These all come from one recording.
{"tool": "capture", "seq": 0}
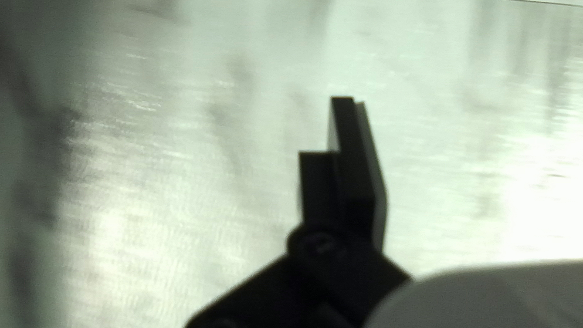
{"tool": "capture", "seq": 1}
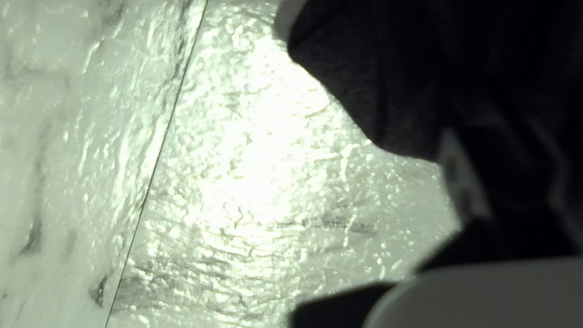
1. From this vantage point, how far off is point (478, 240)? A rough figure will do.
11 centimetres
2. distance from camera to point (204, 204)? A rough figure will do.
20 centimetres
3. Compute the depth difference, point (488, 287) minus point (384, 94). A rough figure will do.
-9 centimetres
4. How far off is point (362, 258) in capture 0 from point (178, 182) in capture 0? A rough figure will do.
25 centimetres
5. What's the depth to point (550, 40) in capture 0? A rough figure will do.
33 centimetres
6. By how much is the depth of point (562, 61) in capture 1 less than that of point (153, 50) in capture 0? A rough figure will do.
20 centimetres
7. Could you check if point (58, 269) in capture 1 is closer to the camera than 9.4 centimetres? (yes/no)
no
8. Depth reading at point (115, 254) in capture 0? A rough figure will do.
35 centimetres
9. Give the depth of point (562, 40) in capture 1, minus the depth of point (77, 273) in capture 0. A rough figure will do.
-22 centimetres
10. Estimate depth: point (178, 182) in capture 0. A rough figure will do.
34 centimetres
